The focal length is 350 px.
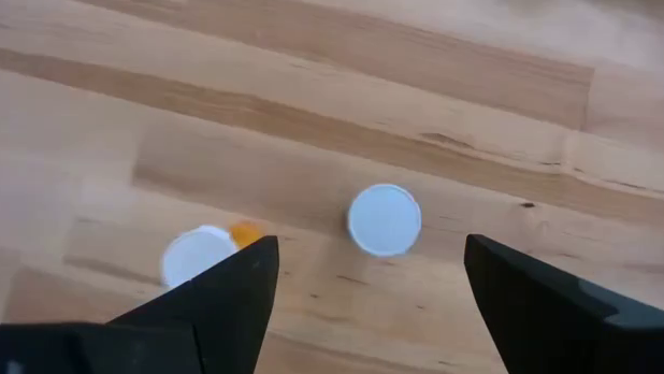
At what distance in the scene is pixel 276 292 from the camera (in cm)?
18.0

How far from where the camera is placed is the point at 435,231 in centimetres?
18.2

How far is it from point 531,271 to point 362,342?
12.5 cm

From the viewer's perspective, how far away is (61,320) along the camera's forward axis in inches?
7.03

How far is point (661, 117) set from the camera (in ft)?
0.607

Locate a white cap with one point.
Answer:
[385,219]

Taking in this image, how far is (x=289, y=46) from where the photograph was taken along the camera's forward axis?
18.3 cm

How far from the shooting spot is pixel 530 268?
0.255 feet

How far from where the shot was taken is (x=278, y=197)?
0.181 metres

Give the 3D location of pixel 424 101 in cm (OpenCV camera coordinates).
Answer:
(4.9, -4.5, 18.4)

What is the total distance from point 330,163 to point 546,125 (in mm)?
119

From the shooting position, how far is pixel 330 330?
7.09 inches

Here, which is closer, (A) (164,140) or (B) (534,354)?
(B) (534,354)

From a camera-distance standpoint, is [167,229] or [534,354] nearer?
[534,354]

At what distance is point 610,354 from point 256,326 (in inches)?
2.83

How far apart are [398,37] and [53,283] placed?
21.8 cm

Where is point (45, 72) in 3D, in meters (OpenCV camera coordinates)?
(-0.146, -0.058, 0.182)
